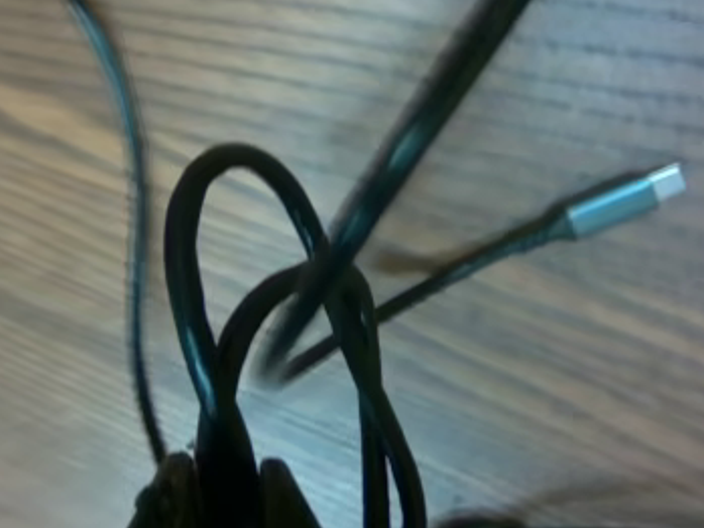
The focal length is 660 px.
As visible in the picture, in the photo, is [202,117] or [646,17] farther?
[202,117]

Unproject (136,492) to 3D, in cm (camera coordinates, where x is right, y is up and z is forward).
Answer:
(-7.9, -8.4, 23.1)

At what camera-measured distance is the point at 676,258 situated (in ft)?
0.616

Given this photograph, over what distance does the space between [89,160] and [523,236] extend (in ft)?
0.447

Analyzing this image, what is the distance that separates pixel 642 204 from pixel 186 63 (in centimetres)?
13.3

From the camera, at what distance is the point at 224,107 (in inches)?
7.69

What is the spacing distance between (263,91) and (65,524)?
0.180 metres

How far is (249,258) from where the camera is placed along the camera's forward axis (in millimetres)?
205

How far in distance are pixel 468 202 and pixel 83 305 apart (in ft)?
0.433

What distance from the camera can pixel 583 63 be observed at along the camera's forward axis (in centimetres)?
18.0

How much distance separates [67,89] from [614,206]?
0.545 ft

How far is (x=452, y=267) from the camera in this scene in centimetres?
19.7

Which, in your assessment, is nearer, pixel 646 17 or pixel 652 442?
pixel 646 17

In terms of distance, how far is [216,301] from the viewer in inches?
8.27

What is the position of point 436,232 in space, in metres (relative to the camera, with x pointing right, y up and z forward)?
(0.023, 0.009, 0.195)

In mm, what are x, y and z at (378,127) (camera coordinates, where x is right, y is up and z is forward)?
(7, 39, 190)

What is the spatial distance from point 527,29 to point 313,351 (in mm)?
111

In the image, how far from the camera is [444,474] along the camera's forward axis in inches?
8.33

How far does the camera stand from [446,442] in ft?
0.686

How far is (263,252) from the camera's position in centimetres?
20.4
